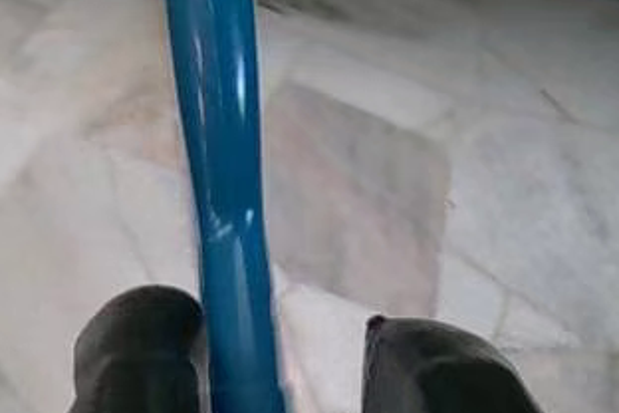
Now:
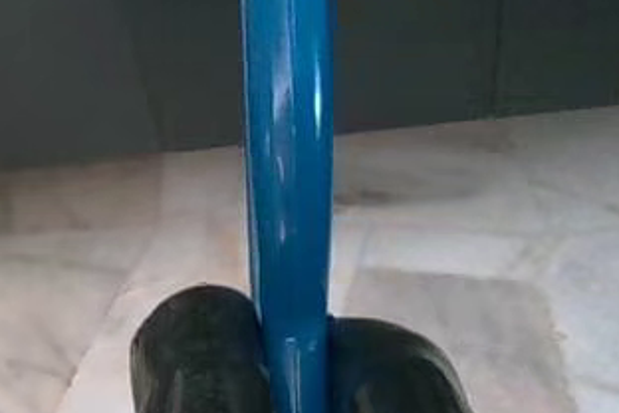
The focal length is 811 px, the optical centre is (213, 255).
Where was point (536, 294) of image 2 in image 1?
[444, 158]
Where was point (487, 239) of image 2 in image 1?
[417, 88]
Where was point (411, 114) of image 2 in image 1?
out of view
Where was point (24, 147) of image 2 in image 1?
out of view
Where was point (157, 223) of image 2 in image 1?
out of view
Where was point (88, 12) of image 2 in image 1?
out of view
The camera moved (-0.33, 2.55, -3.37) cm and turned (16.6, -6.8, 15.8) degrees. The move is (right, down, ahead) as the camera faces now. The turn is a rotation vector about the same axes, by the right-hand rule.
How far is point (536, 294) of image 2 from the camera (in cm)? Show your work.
In image 1: (444, 158)
Lens distortion: small
Without the rotation = (444, 158) rotated by (-16.6, 6.8, -15.8) degrees = (546, 317)
Disparity in y = 317 - 294 = 23 px
Pixels from centre = 317 - 255 = 62 px
Depth = (focal length · move down - pixels from centre · move ahead) / disparity = (811 · 2.55 - 62 · (-3.37)) / 23 = (2068.05 - (-208.94)) / 23 = 2276.99 / 23 = 99.0 cm
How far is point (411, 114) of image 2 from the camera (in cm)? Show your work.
In image 1: out of view, so can't triangulate
Depth by eye ≈ 89.8 cm
